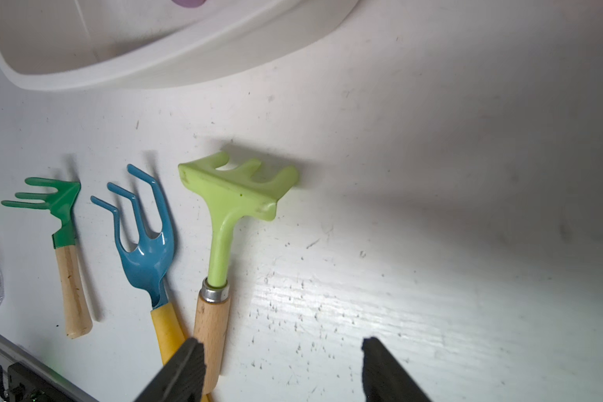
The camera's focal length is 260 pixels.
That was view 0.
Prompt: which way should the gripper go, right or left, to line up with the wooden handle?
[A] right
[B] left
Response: [B]

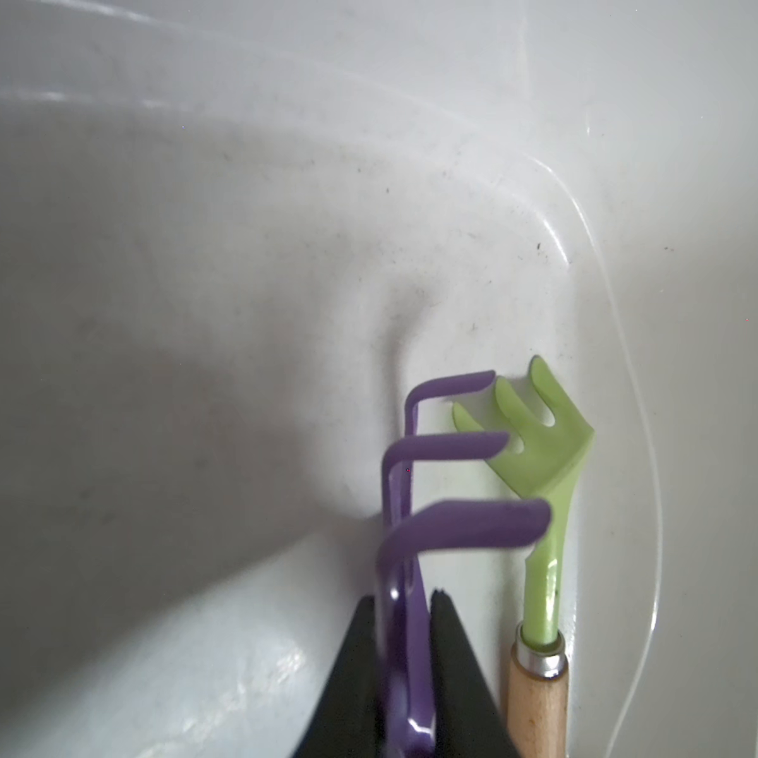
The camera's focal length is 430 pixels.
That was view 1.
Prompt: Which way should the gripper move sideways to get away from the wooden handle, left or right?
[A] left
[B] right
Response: [A]

